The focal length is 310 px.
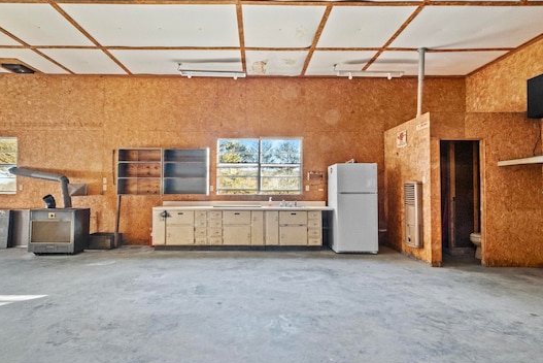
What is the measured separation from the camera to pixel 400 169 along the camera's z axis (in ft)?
19.9

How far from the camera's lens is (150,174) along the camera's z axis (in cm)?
663

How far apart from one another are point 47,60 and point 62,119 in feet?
4.23

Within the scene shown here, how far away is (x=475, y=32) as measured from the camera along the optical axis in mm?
4797

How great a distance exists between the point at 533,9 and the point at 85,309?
6.42 metres

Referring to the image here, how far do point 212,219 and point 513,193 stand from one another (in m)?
5.02

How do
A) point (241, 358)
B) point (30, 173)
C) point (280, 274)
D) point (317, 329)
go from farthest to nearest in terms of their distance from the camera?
point (30, 173)
point (280, 274)
point (317, 329)
point (241, 358)

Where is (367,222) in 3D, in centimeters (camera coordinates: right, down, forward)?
(176, 75, 580)

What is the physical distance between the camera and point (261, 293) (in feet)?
11.8

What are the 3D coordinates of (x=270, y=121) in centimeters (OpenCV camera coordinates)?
(-3, -130, 676)

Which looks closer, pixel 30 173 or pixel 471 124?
pixel 471 124

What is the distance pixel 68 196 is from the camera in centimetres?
618

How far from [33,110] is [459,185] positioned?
8.90m

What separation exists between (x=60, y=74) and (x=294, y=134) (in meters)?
5.18

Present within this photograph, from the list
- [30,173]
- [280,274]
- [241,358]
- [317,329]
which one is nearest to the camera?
[241,358]

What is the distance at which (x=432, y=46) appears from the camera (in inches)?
211

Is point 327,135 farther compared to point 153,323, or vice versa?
point 327,135

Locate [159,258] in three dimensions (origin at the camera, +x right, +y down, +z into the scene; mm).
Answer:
(-1978, 1349, 5419)

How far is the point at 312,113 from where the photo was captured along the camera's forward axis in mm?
6802

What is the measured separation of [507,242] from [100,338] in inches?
220

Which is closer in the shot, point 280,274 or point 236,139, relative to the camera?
point 280,274

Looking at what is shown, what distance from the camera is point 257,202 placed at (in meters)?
6.57

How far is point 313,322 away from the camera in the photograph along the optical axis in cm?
284
